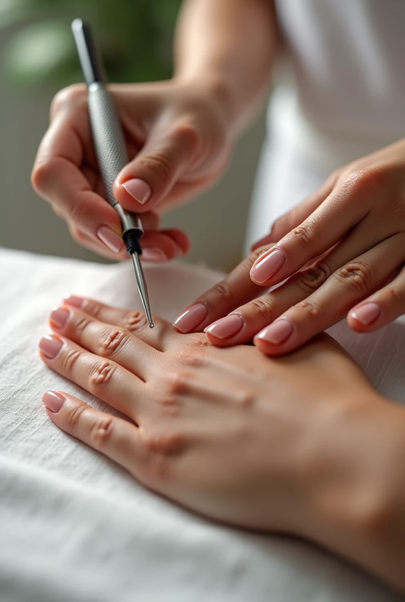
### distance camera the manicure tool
11.2 in

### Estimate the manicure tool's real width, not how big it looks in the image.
0.4 in

